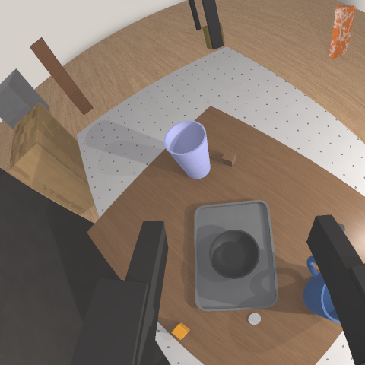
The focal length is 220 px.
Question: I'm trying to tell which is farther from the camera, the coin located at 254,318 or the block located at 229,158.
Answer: block

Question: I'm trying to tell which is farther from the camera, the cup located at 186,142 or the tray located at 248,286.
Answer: cup

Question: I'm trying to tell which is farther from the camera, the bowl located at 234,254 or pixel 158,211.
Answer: pixel 158,211

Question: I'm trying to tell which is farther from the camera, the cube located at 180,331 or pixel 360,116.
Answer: pixel 360,116

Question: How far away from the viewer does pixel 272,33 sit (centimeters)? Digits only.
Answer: 209.3

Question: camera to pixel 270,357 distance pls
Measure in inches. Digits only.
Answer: 10.3

